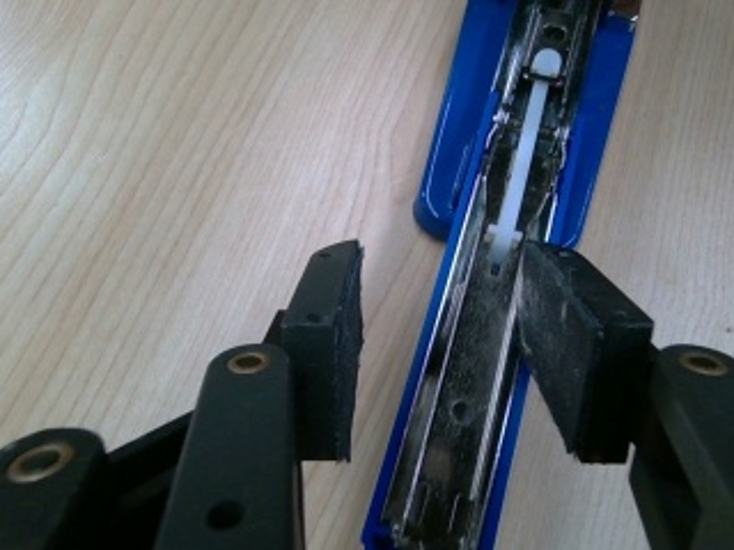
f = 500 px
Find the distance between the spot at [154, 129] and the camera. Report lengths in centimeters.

16.8

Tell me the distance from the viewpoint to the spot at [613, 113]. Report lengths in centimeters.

14.9

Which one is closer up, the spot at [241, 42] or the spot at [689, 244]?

spot at [689, 244]

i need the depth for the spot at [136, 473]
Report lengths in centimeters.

6.7

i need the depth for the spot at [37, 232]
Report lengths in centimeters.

15.8

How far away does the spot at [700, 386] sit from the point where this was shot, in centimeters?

6.3

